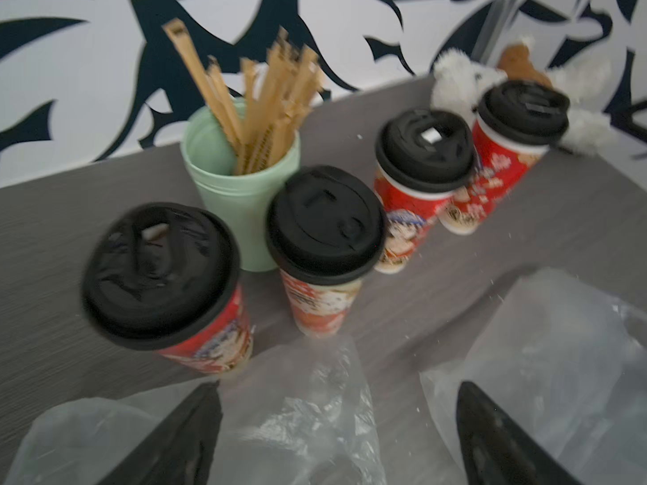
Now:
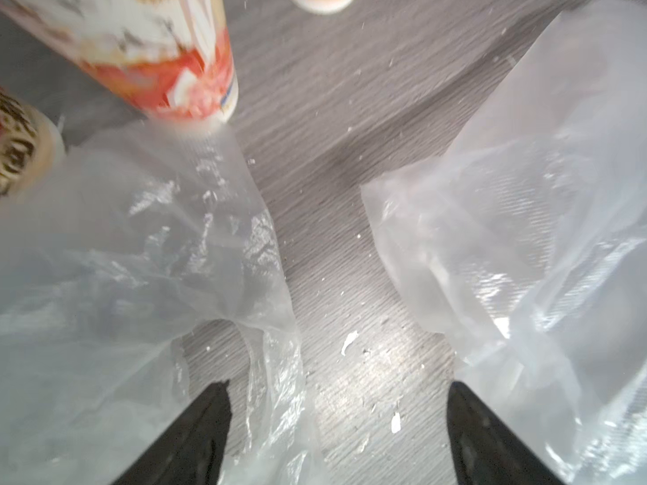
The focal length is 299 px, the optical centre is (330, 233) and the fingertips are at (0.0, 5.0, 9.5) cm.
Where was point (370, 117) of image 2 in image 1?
[419, 330]
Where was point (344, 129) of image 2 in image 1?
[403, 336]
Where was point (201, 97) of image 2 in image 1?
[338, 323]
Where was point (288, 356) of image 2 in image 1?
out of view
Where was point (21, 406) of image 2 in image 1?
out of view
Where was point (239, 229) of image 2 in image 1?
[352, 396]
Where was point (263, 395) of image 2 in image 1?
out of view
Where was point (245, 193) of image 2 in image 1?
[358, 374]
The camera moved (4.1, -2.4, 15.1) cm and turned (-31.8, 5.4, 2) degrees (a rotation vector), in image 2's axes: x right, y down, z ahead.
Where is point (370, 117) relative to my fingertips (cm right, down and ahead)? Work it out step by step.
Match in image 1: (419, 330)
Lens distortion: small, but non-square pixels can throw off triangulation
Depth: about 20.1 cm
Right of the camera: about 2.7 cm
Down from the camera: about -7.3 cm
Offset = (right, down, depth) - fingertips = (2.7, -7.3, 20.1) - (0.0, 5.0, 9.5) = (2.7, -12.3, 10.6) cm
Between the fingers? no
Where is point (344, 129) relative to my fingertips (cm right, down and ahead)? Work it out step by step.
Match in image 1: (403, 336)
Lens distortion: small, but non-square pixels can throw off triangulation
Depth: about 19.8 cm
Right of the camera: about 0.9 cm
Down from the camera: about -6.5 cm
Offset = (right, down, depth) - fingertips = (0.9, -6.5, 19.8) - (0.0, 5.0, 9.5) = (0.9, -11.5, 10.3) cm
Between the fingers? no
